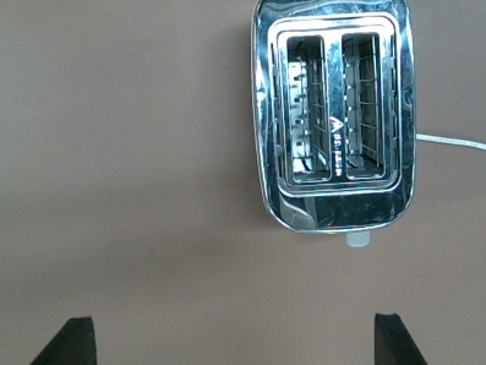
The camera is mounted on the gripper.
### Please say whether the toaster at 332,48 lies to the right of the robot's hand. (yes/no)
Yes

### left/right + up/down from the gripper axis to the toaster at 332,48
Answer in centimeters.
right: 7.6, then up: 12.3

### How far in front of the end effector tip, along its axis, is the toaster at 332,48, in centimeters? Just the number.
29.9

